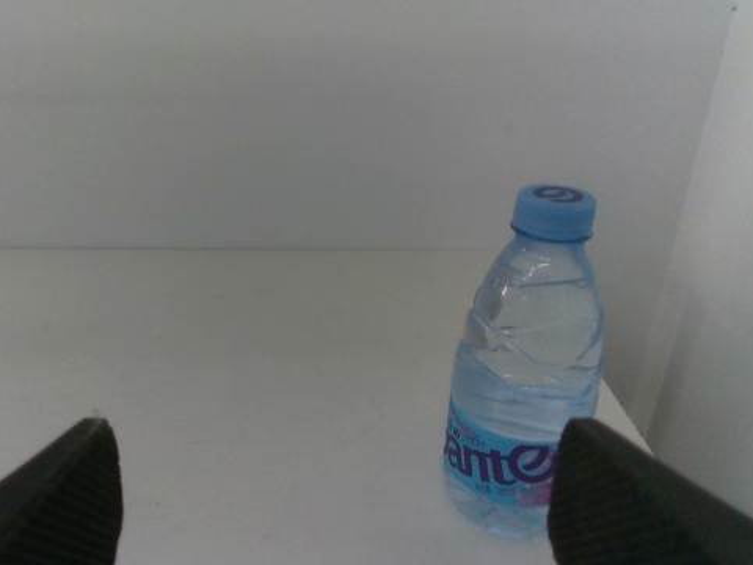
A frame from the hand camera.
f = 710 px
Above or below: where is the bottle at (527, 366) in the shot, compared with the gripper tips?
above
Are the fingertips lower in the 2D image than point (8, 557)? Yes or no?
no
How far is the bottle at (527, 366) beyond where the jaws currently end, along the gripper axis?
167mm
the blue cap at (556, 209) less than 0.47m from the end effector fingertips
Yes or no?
yes
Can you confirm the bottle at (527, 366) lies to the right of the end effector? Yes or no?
yes
